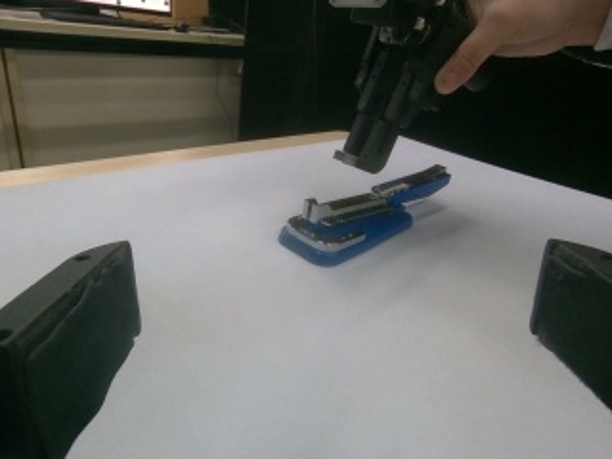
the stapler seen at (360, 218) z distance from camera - 34.8 cm
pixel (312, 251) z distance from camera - 31.4 cm
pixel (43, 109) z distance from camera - 134.6 cm
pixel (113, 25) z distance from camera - 131.8 cm
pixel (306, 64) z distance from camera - 134.4 cm
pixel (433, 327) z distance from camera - 26.6 cm
